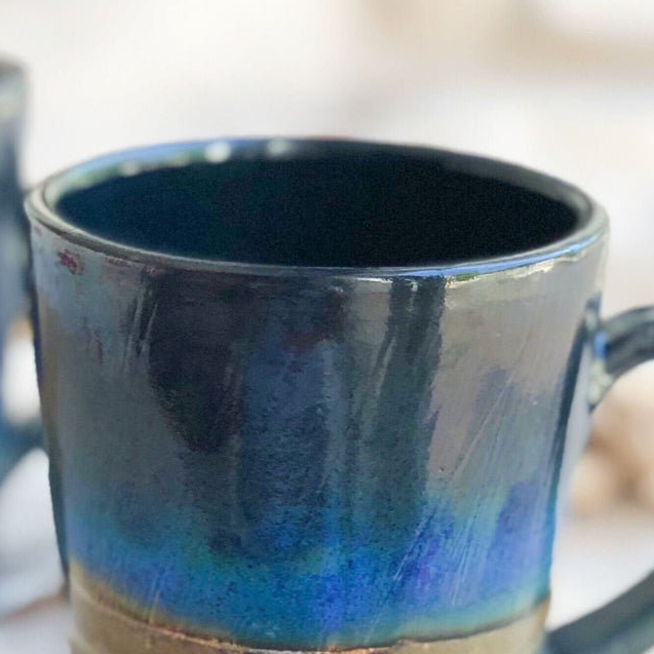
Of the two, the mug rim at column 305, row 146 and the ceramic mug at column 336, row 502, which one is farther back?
The mug rim

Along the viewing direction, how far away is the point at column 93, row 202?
39.8 centimetres

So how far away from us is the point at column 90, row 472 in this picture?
36.9 centimetres

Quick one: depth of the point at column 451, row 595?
36.3 centimetres

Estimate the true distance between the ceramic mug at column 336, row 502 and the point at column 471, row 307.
3.4 centimetres

